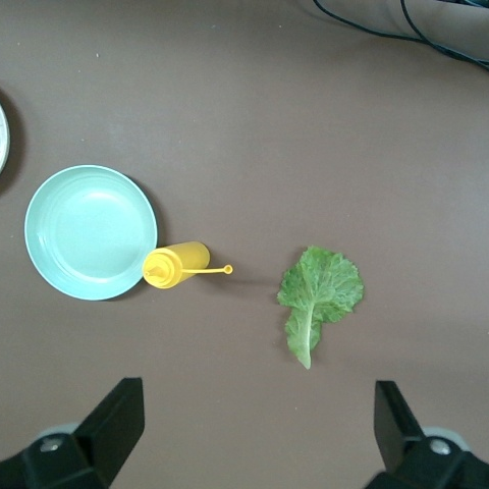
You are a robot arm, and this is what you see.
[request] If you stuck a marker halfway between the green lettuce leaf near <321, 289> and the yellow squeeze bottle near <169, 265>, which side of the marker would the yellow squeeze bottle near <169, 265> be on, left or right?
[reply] left
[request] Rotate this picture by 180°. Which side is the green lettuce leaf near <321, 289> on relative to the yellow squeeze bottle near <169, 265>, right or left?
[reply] left
